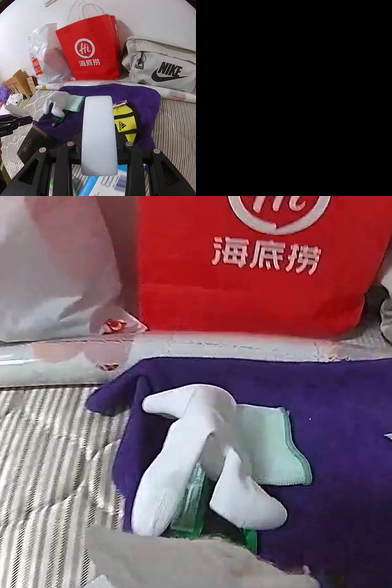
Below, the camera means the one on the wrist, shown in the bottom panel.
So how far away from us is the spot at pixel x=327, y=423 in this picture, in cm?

30.3 cm

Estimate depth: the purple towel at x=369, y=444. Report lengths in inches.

11.4 in

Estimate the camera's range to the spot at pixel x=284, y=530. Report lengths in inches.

9.1 in

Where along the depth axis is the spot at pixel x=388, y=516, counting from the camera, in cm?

24.1 cm

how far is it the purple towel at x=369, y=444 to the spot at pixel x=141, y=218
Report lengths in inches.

10.6 in

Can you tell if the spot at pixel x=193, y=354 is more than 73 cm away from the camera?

No

